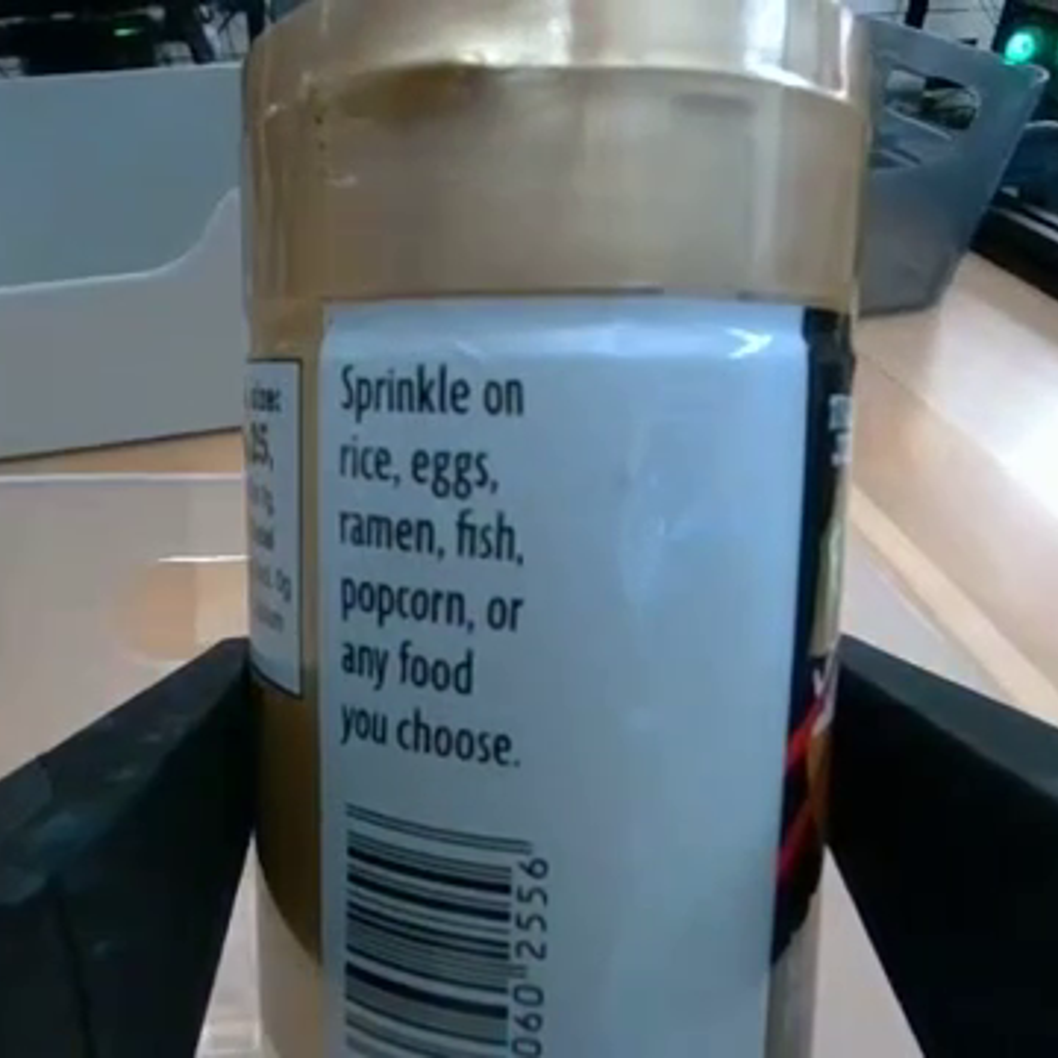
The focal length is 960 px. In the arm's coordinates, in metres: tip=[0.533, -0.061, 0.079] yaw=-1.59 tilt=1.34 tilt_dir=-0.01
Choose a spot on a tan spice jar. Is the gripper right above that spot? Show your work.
Tan spice jar: pixel (548, 530)
Going straight down, the gripper lands at: (521, 691)
Gap right in the image ≈ -0.001 m
Gap up in the image ≈ -0.021 m (measured parallel to the ground, though from here the point appears above the landing spot)
Image right, in the arm's axes = (cos(yaw), sin(yaw)) = (cos(-1.59), sin(-1.59)) = (-0.019, -1.000)
Image up, in the arm's axes = (-sin(yaw), cos(yaw)) = (1.000, -0.019)
Move = gap right × image right + gap up × image up = -0.001 × (-0.019, -1.000) + (-0.021) × (1.000, -0.019) = (-0.021, 0.001) m
Target = tip + move = (0.533, -0.061) + (-0.021, 0.001) = (0.512, -0.060) m
Distance to move = √((-0.021)² + 0.001²) = 0.021 m
Lined up (within 0.02 m)? 0.021 ≥ 0.02, so no
